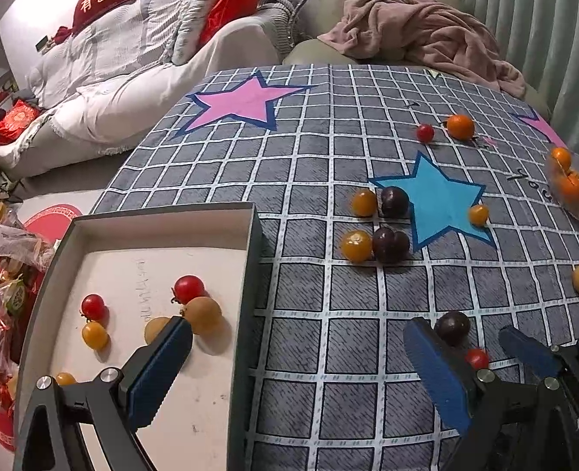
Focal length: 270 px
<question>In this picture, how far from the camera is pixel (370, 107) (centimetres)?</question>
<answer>about 33.5 centimetres</answer>
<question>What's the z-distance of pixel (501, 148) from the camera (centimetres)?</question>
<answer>about 27.1 centimetres</answer>
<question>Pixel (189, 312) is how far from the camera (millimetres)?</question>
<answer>about 154 millimetres</answer>
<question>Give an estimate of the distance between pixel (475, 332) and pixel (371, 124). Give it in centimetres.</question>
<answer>about 26.6 centimetres</answer>
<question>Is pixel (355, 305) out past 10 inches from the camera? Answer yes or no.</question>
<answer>no</answer>
